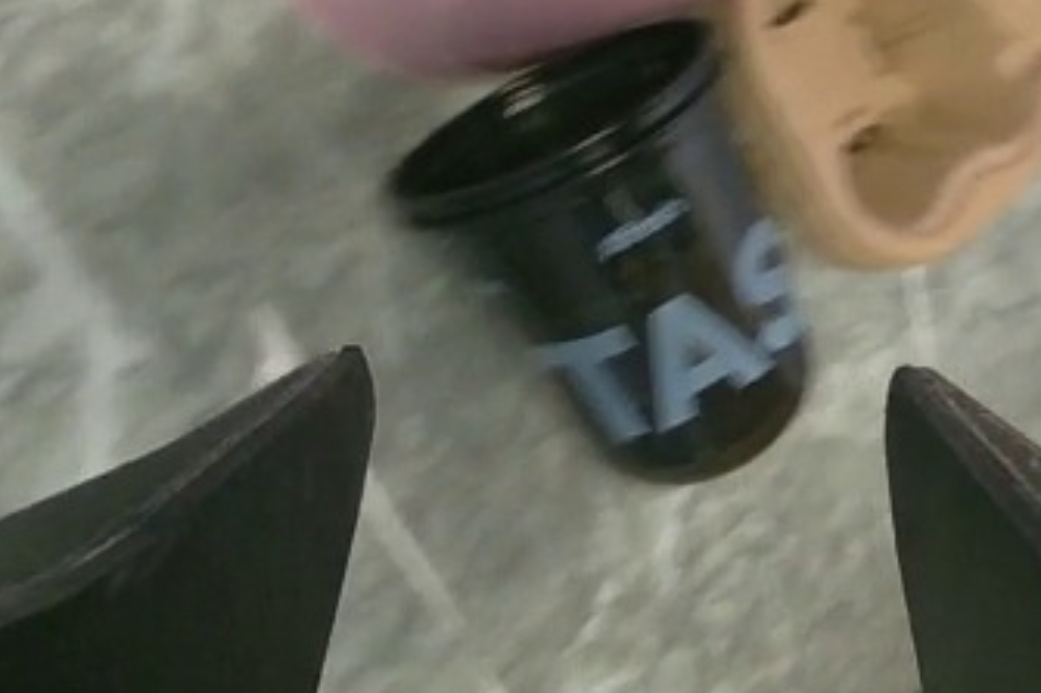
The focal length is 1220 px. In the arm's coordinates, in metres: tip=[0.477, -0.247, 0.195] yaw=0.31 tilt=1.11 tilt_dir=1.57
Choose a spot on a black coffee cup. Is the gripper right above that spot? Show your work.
Black coffee cup: at (591, 184)
Spot straight below the gripper: (273, 402)
Gap right in the picture ≈ 0.045 m
Gap up in the picture ≈ 0.046 m
Picture right, in the arm's axes = (cos(yaw), sin(yaw)) = (cos(0.31), sin(0.31)) = (0.952, 0.305)
Picture up, in the arm's axes = (-sin(yaw), cos(yaw)) = (-0.305, 0.952)
Move = gap right * picture right + gap up * picture up = 0.045 * (0.952, 0.305) + 0.046 * (-0.305, 0.952) = (0.029, 0.058) m
Target = tip + move = (0.477, -0.247) + (0.029, 0.058) = (0.506, -0.189) m
Distance to move = sqrt(0.029^2 + 0.058^2) = 0.065 m
Lined up (within 0.02 m)? 0.065 >= 0.02, so no
